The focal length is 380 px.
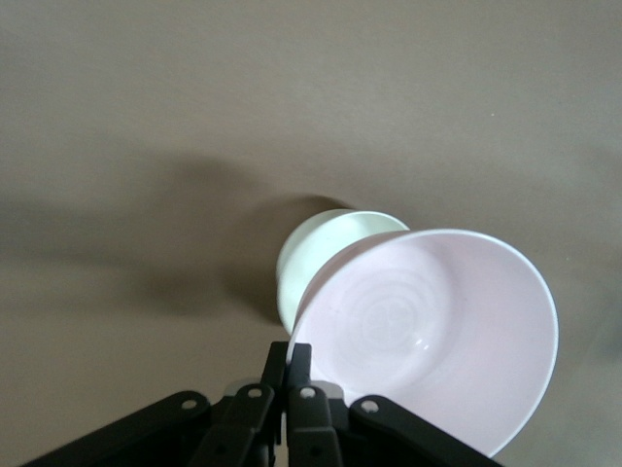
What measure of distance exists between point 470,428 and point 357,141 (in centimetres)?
20.0

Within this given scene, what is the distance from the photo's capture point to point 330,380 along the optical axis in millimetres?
180

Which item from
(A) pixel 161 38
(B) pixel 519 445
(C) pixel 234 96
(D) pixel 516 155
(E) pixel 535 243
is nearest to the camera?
(A) pixel 161 38

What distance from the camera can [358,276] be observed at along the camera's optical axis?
0.173 m

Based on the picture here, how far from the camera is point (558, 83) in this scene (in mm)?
330

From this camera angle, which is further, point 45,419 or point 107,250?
point 45,419

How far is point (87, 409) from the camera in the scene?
28.1cm

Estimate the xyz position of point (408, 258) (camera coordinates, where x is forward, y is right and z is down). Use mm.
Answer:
(173, 44, 9)

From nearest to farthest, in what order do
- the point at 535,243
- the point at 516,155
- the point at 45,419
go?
the point at 45,419
the point at 516,155
the point at 535,243

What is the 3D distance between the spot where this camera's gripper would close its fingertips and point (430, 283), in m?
0.078

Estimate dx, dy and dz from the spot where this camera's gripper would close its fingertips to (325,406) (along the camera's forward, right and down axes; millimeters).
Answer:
(-52, 14, -12)

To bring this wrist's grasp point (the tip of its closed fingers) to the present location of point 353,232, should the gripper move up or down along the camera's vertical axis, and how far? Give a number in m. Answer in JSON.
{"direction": "up", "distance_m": 0.066}

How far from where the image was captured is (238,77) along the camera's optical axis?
0.242m

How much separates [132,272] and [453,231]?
0.699 ft

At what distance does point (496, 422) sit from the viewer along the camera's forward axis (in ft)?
0.547

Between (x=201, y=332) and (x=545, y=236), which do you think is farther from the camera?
(x=545, y=236)

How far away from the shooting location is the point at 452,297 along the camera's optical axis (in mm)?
179

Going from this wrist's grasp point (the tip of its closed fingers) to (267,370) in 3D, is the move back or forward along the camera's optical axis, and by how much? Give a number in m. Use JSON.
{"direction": "back", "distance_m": 0.027}

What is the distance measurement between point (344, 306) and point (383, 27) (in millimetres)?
203

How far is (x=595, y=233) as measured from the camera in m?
0.412

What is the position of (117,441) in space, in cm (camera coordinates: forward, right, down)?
(9.3, -4.9, 5.1)

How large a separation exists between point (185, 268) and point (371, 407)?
0.647ft

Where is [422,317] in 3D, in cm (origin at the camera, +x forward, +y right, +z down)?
(18.5, 5.3, 3.9)

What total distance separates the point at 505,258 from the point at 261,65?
0.617 ft

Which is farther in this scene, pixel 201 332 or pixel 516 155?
pixel 516 155

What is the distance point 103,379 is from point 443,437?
26.8 centimetres

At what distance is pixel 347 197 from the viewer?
11.69 inches
